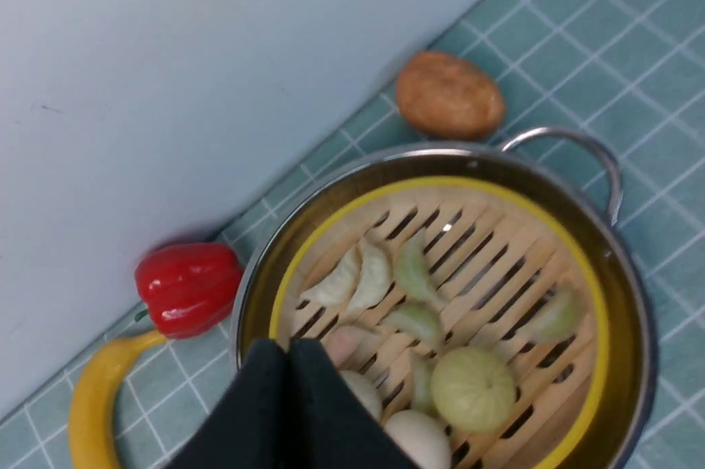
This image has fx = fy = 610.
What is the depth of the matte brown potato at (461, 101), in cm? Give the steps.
Real span ≈ 8.7 cm
Endpoints: (398, 81), (503, 115)
Apparent span = sqrt((503 - 398)^2 + (115 - 81)^2) = 110 px
Distance from the camera = focal length * real span / apparent span = 610 * 8.7 / 110 = 48.2 cm
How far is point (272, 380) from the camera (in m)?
0.096
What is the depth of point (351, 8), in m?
0.442
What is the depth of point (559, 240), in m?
0.393
